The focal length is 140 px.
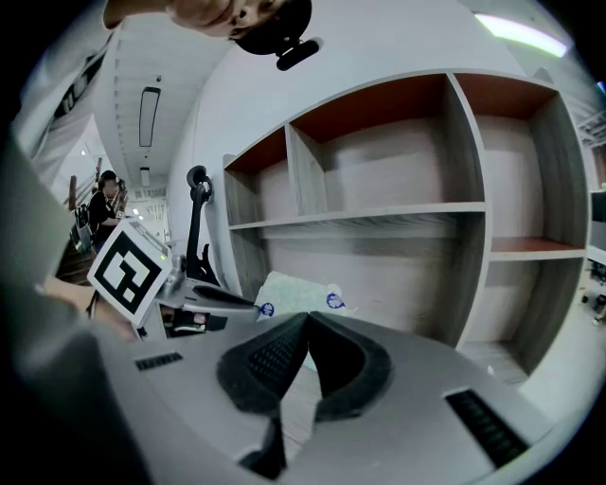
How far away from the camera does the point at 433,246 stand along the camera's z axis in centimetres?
24.5

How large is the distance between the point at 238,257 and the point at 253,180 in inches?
11.87

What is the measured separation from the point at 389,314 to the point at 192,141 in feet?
6.491

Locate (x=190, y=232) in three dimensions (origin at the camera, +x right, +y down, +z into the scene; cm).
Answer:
(-56.0, -4.9, 58.5)

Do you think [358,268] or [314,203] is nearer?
[314,203]

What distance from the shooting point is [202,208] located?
0.971m

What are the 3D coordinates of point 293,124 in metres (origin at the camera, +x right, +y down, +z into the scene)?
(-0.027, -0.248, 0.250)

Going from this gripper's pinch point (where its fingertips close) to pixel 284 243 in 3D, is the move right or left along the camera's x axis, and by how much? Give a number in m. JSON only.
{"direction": "left", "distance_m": 0.068}

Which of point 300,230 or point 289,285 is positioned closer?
point 289,285

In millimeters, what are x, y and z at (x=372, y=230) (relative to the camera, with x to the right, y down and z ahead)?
(151, -27, 307)

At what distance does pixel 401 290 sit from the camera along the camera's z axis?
0.300 meters

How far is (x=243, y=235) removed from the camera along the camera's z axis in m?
0.505

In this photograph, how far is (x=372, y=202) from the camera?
0.306 meters

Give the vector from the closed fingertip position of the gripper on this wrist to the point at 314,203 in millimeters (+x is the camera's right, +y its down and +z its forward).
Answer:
(27, -143, 213)

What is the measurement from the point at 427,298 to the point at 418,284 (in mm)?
45

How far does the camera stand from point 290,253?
1.595 ft

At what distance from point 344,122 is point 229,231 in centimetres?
46.1

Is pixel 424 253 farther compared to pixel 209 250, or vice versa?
pixel 209 250

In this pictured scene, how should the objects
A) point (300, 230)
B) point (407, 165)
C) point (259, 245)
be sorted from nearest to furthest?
point (407, 165) → point (300, 230) → point (259, 245)

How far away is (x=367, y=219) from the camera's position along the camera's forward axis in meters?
0.304

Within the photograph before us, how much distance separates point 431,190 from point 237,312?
1.295 feet

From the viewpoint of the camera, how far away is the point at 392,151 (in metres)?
0.255

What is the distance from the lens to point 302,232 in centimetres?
42.4

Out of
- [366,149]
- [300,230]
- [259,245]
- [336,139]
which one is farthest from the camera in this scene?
[259,245]

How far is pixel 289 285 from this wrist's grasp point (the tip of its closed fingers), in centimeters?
8.0

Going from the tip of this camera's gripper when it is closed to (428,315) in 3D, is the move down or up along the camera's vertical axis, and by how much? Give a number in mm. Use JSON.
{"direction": "down", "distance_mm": 126}

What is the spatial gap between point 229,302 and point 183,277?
7.0cm
